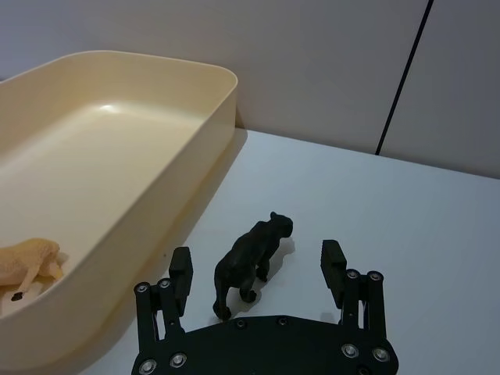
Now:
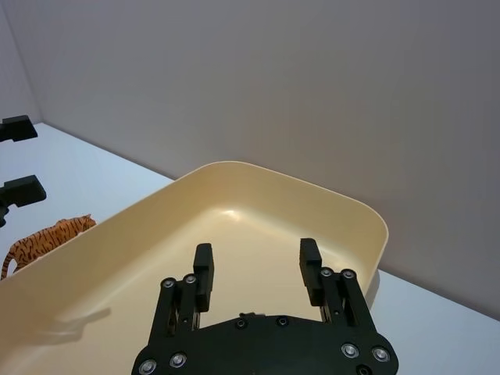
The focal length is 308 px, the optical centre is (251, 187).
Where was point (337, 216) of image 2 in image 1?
[202, 86]
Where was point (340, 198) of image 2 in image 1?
[199, 67]
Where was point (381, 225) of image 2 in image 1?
[234, 82]
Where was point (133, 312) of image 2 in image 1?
[12, 194]
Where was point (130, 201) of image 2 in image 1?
out of view
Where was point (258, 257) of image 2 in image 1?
[137, 137]
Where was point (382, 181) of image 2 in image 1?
[230, 43]
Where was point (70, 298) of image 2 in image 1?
out of view
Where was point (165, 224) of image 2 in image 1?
[34, 119]
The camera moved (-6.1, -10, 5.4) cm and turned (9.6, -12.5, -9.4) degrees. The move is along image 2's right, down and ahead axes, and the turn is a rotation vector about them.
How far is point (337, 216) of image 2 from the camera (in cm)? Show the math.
Match in image 1: (202, 86)
Lens distortion: small
Corrected for the turn = (202, 86) rotated by (-9.6, 12.5, 9.4) degrees = (282, 140)
Shift in y = 140 - 216 = -76 px
Pixels from centre = 140 - 187 = -47 px
Depth = (focal length × move down - pixels from centre × move ahead) / shift = (308 × (-10) - (-47) × 5.4) / (-76) = (-3080 - (-253.8)) / (-76) = -2826.2 / (-76) = 37.2 cm
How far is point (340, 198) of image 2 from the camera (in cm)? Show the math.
Match in image 1: (199, 67)
Lens distortion: small
Corrected for the turn = (199, 67) rotated by (-9.6, 12.5, 9.4) degrees = (282, 123)
Shift in y = 123 - 198 = -75 px
Pixels from centre = 123 - 187 = -64 px
Depth = (focal length × move down - pixels from centre × move ahead) / shift = (308 × (-10) - (-64) × 5.4) / (-75) = (-3080 - (-345.6)) / (-75) = -2734.4 / (-75) = 36.5 cm
